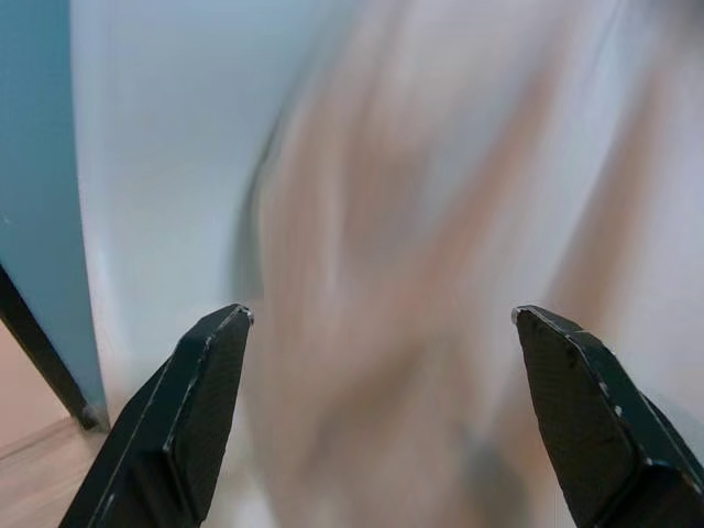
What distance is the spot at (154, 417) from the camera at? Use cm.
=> roughly 7.2 centimetres
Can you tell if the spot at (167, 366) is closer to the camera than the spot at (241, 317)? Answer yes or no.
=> yes
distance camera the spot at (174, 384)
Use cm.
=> roughly 7.5 centimetres
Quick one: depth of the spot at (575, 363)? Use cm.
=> roughly 8.6 centimetres
